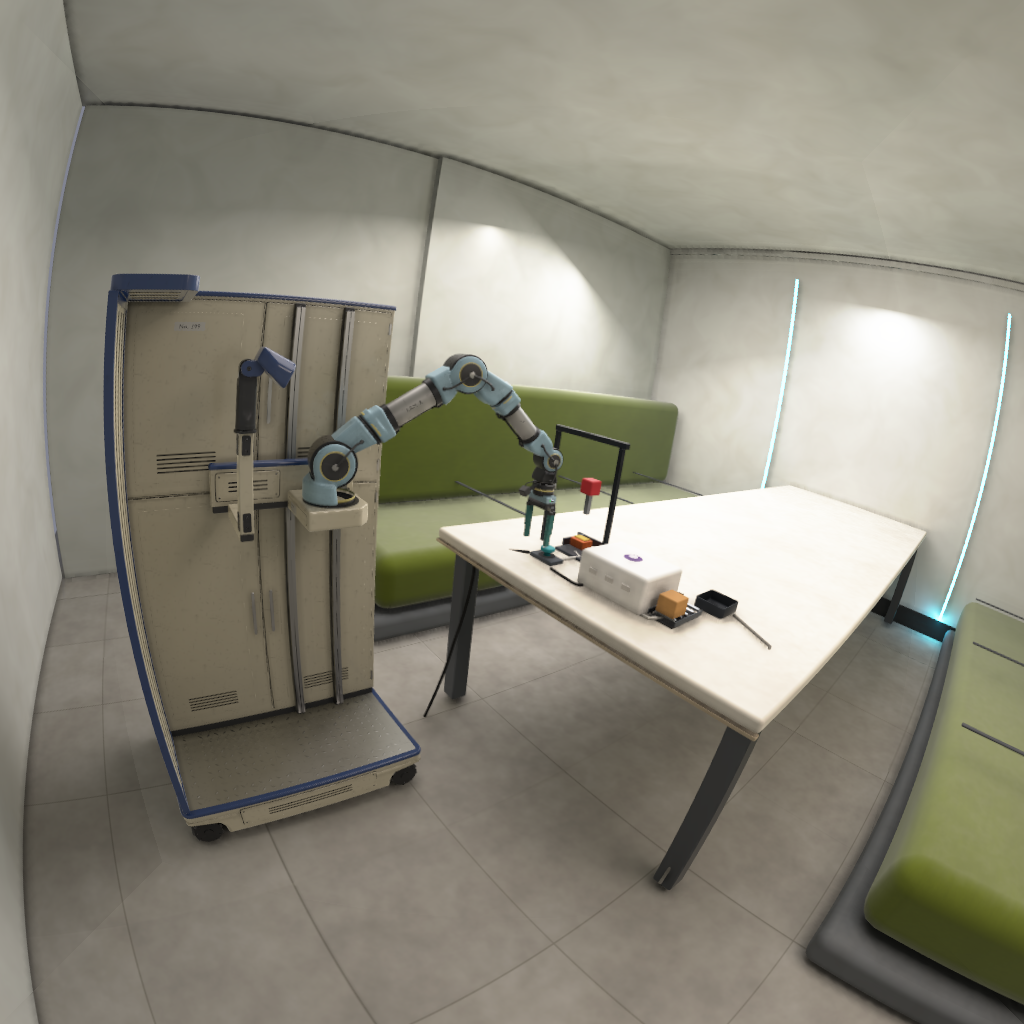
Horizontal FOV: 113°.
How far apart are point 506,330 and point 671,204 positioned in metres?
1.590

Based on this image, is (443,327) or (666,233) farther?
(666,233)

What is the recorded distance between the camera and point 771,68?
50.93 inches

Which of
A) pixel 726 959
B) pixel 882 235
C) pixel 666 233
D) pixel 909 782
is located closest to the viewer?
pixel 726 959

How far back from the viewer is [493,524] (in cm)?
190.3

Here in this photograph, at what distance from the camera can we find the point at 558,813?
1482mm

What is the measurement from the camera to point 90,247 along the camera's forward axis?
1826mm

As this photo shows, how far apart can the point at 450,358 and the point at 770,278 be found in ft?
12.349

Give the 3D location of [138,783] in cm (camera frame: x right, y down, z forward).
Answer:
(-121.2, 88.1, 120.8)

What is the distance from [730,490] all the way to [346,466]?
3.907 m

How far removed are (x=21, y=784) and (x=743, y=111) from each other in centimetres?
384.1

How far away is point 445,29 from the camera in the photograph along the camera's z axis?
4.620ft

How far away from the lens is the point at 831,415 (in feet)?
11.516

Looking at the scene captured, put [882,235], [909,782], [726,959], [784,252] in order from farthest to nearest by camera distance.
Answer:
[784,252], [882,235], [909,782], [726,959]

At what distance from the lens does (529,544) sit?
1.746m

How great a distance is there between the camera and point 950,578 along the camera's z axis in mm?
2819

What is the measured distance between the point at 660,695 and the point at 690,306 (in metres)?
3.685

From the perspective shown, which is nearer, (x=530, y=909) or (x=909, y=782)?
(x=530, y=909)

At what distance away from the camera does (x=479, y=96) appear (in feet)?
6.578

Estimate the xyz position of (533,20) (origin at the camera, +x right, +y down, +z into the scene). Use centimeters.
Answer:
(8.1, -184.2, 131.6)

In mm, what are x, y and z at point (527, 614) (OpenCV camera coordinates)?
(86, 568, 2829)

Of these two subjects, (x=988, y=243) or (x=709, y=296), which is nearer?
(x=988, y=243)

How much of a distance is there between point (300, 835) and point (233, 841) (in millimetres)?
207
